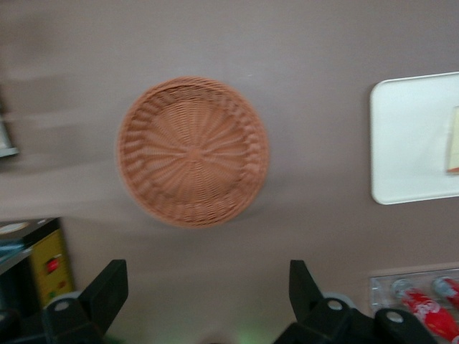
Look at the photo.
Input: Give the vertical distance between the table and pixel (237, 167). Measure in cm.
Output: 1.6 cm
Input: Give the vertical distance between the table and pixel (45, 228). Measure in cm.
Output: 4.7 cm
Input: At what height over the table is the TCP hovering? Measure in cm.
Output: 43.9 cm
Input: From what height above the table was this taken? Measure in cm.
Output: 58.9 cm
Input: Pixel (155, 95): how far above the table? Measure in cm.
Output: 4.8 cm
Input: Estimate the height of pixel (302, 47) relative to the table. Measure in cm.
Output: 0.0 cm
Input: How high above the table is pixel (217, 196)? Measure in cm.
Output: 1.9 cm
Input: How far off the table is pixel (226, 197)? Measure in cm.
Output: 2.7 cm
